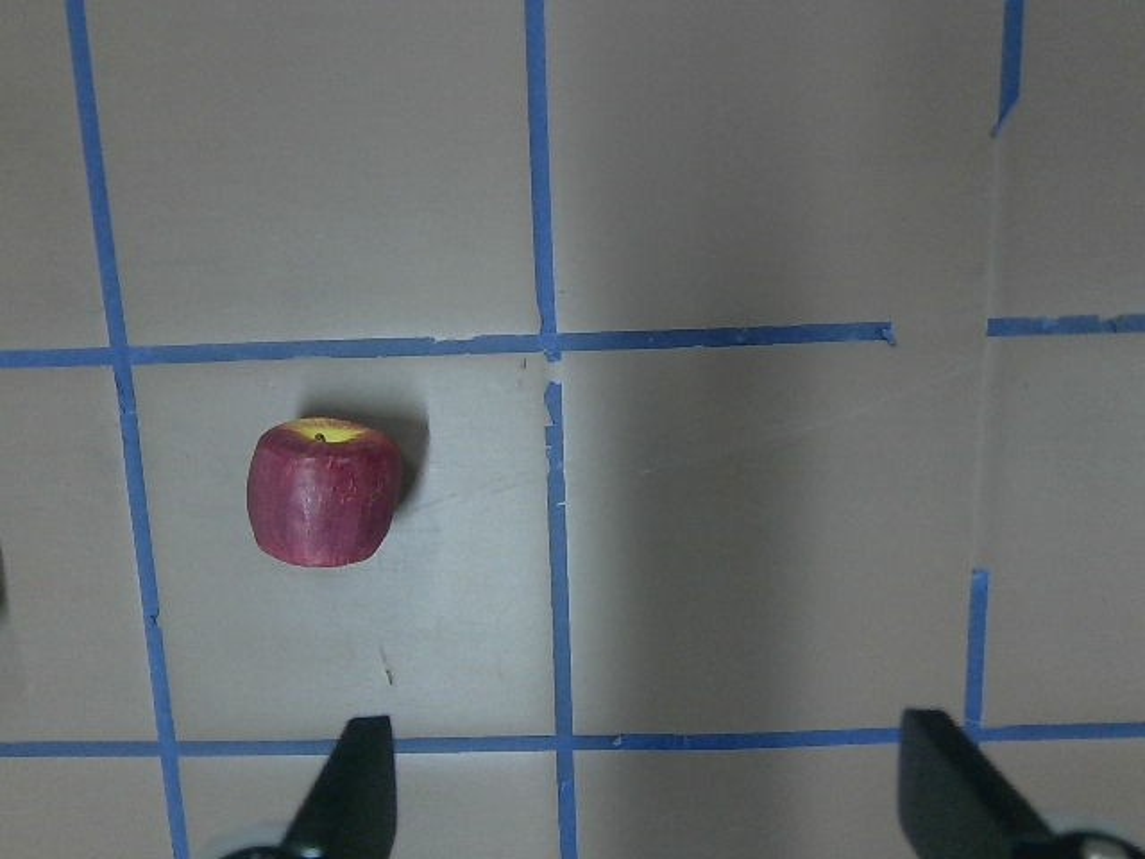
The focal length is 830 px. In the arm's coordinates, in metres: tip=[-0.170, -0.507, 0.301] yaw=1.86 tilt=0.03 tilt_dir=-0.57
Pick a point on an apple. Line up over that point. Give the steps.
Apple: at (324, 482)
Where the gripper would land: (614, 463)
Offset right in the image ≈ -0.140 m
Offset up in the image ≈ 0.005 m, after correcting for the viewing angle (in raw pixels, the point is below the landing spot)
Image right, in the arm's axes = (cos(yaw), sin(yaw)) = (cos(1.86), sin(1.86)) = (-0.285, 0.958)
Image up, in the arm's axes = (-sin(yaw), cos(yaw)) = (-0.958, -0.285)
Move = offset right × image right + offset up × image up = -0.140 × (-0.285, 0.958) + 0.005 × (-0.958, -0.285) = (0.035, -0.136) m
Target = tip + move = (-0.170, -0.507) + (0.035, -0.136) = (-0.135, -0.643) m
Length of the move = √(0.035² + (-0.136)²) = 0.140 m
Already lined up (within 0.02 m)? 0.140 ≥ 0.02, so no
